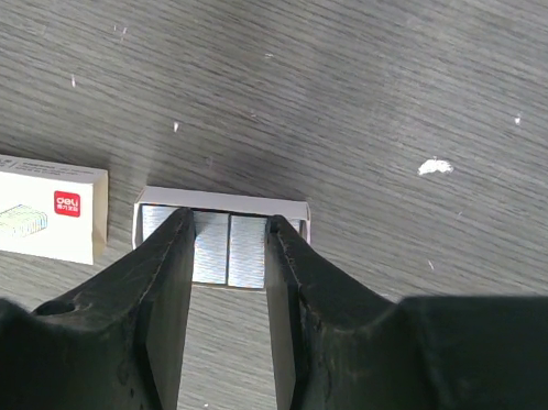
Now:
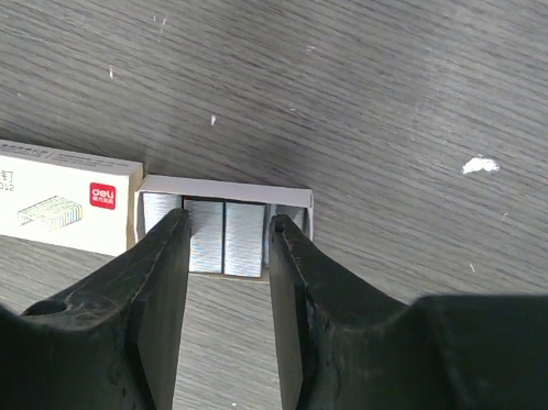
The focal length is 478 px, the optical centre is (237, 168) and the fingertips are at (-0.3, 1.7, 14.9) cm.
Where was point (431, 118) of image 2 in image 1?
[387, 122]
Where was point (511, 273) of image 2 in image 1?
[467, 269]
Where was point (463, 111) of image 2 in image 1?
[417, 115]
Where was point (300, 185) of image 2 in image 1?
[266, 190]
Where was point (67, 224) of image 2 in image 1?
[32, 233]
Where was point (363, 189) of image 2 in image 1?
[324, 192]
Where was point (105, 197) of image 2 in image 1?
[69, 205]
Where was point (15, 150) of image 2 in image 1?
out of view
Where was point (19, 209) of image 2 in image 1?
out of view
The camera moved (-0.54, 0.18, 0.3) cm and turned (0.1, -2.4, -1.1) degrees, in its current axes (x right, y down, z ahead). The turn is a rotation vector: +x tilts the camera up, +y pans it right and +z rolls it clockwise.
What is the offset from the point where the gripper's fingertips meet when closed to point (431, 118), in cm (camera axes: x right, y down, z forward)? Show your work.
In image 1: (387, 122)
Lens distortion: small
Corrected for the turn = (387, 122) rotated by (-0.1, 2.4, 1.1) degrees = (410, 125)
Disparity in x = 410 - 431 = -21 px
Pixels from centre = 410 - 237 = 173 px
Depth = (focal length * move right - pixels from centre * move ahead) / disparity = (478 * (-0.54) - 173 * 0.3) / (-21) = (-258.12 - 51.9) / (-21) = -310.02 / (-21) = 14.8 cm
Right of the camera = (x - centre x) * depth / focal length = (431 - 237) * 14.8 / 478 = 6.0 cm
Down from the camera = (y - centre y) * depth / focal length = (118 - 168) * 14.8 / 478 = -1.5 cm
Offset = (right, down, depth) - fingertips = (6.0, -1.5, 14.8) - (-0.3, 1.7, 14.9) = (6.3, -3.2, -0.1) cm
Between the fingers? no
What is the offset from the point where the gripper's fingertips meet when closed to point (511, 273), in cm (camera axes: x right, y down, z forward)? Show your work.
In image 1: (467, 269)
Lens distortion: small
Corrected for the turn = (467, 269) rotated by (-0.1, 2.4, 1.1) degrees = (490, 277)
Disparity in x = 490 - 511 = -21 px
Pixels from centre = 490 - 237 = 253 px
Depth = (focal length * move right - pixels from centre * move ahead) / disparity = (478 * (-0.54) - 253 * 0.3) / (-21) = (-258.12 - 75.9) / (-21) = -334.02 / (-21) = 15.9 cm
Right of the camera = (x - centre x) * depth / focal length = (511 - 237) * 15.9 / 478 = 9.1 cm
Down from the camera = (y - centre y) * depth / focal length = (273 - 168) * 15.9 / 478 = 3.5 cm
Offset = (right, down, depth) - fingertips = (9.1, 3.5, 15.9) - (-0.3, 1.7, 14.9) = (9.4, 1.8, 1.0) cm
Between the fingers? no
